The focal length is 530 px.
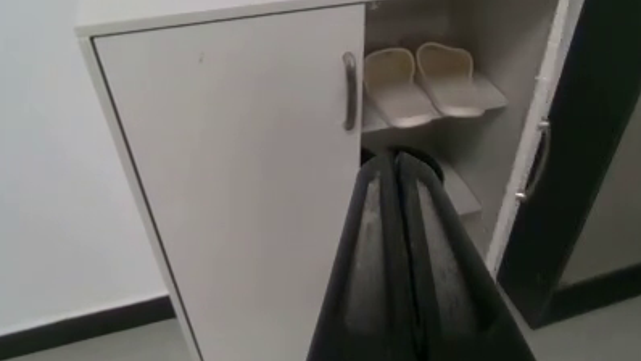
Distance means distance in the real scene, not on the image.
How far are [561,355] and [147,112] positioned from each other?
41.68 inches

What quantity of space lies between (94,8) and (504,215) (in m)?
0.669

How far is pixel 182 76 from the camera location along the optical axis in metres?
0.521

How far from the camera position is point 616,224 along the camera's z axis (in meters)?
0.968

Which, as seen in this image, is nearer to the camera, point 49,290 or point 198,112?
point 198,112

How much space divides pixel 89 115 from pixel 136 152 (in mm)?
361

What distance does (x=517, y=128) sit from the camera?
2.551 ft

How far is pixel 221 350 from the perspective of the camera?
848 mm

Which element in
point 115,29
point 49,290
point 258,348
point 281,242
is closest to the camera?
point 115,29

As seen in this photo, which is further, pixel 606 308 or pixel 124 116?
pixel 606 308

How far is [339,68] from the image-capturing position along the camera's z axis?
1.871ft

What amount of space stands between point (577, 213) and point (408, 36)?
44.6cm

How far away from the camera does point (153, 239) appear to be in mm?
630

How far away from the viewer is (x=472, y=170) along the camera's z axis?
95.0 cm

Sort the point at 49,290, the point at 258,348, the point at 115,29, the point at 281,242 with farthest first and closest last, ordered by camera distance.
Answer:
the point at 49,290
the point at 258,348
the point at 281,242
the point at 115,29

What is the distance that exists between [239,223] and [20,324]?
28.60 inches

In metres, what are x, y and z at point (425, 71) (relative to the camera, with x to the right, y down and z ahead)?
(0.165, -0.169, 0.819)

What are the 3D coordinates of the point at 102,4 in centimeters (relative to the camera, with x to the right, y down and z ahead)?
(-19.6, -15.9, 49.4)

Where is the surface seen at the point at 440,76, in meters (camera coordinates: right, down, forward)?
(0.187, -0.160, 0.813)

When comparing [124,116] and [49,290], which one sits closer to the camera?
[124,116]

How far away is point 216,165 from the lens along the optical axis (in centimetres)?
60.4

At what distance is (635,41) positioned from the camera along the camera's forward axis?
2.443ft

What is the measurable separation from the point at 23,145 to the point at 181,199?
410 mm
